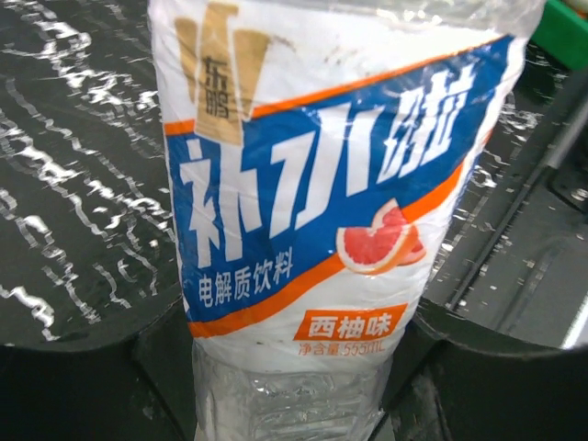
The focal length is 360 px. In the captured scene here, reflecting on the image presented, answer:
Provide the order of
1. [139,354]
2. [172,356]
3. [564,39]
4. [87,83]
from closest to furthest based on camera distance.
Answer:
[139,354], [172,356], [87,83], [564,39]

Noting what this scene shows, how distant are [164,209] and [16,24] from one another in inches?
11.48

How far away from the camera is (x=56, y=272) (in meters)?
0.359

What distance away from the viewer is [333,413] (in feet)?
0.290

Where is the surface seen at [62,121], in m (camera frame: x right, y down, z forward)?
(-0.262, -0.115, 0.398)

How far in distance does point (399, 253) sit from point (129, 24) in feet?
1.658

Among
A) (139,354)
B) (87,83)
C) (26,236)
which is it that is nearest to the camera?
(139,354)

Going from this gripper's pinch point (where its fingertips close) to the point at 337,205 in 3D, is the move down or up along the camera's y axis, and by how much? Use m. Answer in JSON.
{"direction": "up", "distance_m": 0.022}

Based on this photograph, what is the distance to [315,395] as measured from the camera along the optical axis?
8.3 cm

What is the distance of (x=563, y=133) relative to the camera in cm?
47.7

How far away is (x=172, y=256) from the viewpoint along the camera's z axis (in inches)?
14.85

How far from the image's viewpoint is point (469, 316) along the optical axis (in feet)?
1.310

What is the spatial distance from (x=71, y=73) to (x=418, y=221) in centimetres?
48.6

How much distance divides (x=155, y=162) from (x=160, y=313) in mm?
346

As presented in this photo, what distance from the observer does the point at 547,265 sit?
424 millimetres

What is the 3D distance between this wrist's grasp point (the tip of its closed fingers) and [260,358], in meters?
0.075

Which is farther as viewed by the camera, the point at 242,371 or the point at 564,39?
the point at 564,39

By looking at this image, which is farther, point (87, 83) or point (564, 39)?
point (564, 39)

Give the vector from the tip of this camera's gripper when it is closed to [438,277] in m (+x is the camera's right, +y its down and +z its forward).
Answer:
(0.166, 0.043, 0.261)

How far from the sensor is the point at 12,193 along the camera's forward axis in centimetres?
37.3

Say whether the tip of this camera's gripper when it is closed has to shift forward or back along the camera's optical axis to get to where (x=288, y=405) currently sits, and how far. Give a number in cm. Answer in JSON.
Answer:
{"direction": "back", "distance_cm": 6.5}

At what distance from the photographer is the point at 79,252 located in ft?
1.203

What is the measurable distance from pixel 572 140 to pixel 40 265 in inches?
25.78

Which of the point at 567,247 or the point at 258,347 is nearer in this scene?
the point at 258,347

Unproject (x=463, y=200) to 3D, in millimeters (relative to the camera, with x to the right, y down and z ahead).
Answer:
(206, -28, 437)

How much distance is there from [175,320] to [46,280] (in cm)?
34.3

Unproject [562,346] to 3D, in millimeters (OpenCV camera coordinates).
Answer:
(302, 139, 400)
